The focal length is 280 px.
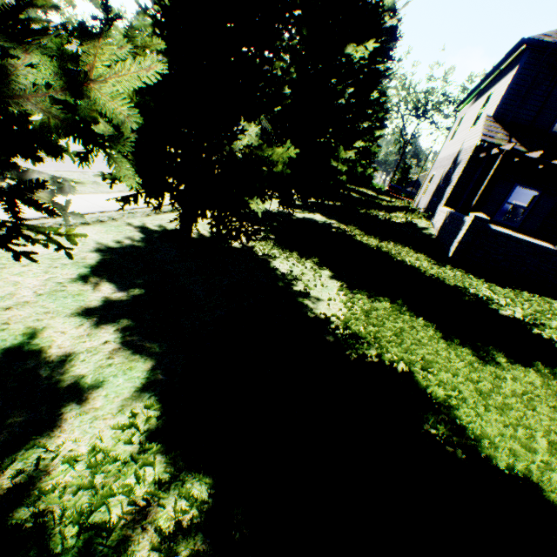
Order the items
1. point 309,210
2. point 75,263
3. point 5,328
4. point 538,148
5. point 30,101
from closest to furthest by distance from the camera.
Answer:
1. point 30,101
2. point 5,328
3. point 75,263
4. point 538,148
5. point 309,210

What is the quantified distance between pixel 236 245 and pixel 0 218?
14.4 feet

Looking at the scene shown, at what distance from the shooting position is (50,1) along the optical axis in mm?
2393

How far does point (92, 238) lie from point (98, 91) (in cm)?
459

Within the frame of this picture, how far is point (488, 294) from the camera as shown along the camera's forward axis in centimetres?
700

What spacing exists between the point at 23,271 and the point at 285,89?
17.6 ft

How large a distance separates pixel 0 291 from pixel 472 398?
5.77 metres

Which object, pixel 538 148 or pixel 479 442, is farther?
pixel 538 148

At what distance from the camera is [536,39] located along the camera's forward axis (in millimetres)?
9867

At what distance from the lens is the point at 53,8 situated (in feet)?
6.67

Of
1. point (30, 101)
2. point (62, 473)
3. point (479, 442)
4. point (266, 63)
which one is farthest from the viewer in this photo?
point (266, 63)

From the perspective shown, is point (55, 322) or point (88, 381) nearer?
point (88, 381)

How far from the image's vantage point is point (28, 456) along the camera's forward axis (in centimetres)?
201

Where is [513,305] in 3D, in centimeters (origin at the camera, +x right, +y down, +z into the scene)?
(543, 61, 645)

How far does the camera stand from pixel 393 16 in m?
16.6

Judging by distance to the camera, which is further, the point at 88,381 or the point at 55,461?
the point at 88,381

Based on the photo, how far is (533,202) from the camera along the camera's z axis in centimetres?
1148

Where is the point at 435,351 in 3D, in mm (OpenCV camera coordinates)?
(2239, 1036, 3969)

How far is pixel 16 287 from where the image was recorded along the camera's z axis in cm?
356

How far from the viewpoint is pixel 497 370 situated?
3807mm

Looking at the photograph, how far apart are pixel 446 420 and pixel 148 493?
2.73 metres

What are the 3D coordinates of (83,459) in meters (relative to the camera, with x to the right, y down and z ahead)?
(-1.47, 1.36, 2.09)

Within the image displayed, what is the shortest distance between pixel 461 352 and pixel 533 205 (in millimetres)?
11529
